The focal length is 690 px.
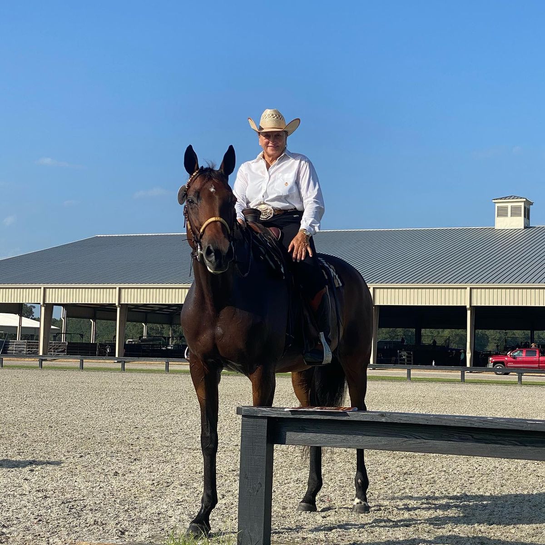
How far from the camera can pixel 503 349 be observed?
4600 centimetres

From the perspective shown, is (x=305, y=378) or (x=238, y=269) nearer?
(x=238, y=269)

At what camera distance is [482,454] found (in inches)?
143

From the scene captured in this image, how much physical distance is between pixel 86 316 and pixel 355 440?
4777 centimetres

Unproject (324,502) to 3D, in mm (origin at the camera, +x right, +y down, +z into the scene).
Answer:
(497, 2179, 6535)

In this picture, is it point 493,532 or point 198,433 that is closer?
point 493,532

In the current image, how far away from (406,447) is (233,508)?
267 cm

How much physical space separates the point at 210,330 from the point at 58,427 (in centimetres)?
703

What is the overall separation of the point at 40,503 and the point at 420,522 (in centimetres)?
328

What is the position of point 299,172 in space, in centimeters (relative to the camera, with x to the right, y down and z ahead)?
(24, -89, 612)

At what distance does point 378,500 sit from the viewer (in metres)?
6.66

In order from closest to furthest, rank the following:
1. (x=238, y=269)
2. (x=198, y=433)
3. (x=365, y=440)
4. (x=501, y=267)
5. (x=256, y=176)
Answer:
(x=365, y=440), (x=238, y=269), (x=256, y=176), (x=198, y=433), (x=501, y=267)

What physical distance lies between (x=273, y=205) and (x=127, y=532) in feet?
9.70

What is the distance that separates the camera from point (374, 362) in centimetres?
3625

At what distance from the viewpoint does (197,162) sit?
17.0ft

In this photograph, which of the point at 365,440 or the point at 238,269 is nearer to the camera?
the point at 365,440

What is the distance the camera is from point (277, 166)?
242 inches

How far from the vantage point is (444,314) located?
47.5 metres

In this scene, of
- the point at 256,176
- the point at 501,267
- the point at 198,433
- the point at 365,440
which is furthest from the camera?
the point at 501,267

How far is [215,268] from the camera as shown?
4.62 meters

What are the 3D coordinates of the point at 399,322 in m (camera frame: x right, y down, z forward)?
(9.31, 3.67, 50.41)

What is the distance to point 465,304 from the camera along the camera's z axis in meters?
32.8

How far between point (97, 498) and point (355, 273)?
130 inches
